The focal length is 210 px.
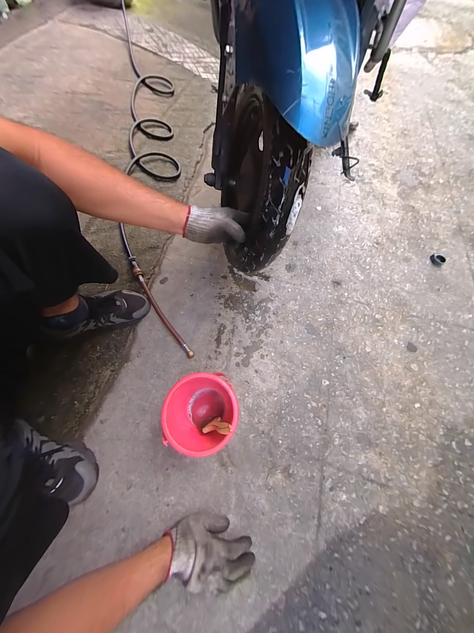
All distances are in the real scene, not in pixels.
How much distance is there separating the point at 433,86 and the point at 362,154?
1014 mm

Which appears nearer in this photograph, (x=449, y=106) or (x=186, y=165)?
(x=186, y=165)

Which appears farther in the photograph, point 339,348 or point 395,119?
point 395,119

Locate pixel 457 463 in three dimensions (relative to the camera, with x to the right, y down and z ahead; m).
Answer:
(0.526, 0.350, 0.492)

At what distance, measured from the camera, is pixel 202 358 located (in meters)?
0.590

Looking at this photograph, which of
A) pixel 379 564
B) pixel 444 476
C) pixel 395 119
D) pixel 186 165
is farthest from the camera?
pixel 395 119

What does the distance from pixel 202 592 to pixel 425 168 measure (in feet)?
5.355

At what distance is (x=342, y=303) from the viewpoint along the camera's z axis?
66.0 centimetres

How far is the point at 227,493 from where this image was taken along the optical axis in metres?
0.480

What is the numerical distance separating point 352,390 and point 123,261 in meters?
0.797

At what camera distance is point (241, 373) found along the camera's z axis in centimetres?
57.2

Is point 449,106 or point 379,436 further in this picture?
point 449,106

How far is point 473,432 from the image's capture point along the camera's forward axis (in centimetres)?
51.9

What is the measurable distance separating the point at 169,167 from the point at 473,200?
1.286 metres

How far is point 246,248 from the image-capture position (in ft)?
1.369

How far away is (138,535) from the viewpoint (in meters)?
0.447

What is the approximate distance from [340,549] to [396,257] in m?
0.843

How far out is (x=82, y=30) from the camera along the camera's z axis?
45.87 inches

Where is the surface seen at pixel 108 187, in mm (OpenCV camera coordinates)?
(-201, -202, 324)

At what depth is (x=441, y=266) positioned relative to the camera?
71.8 cm

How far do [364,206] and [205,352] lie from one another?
0.852 m

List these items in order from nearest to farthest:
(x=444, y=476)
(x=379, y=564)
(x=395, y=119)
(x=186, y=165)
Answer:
1. (x=379, y=564)
2. (x=444, y=476)
3. (x=186, y=165)
4. (x=395, y=119)

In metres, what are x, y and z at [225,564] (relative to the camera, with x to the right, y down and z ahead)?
(-0.023, 0.490, 0.409)
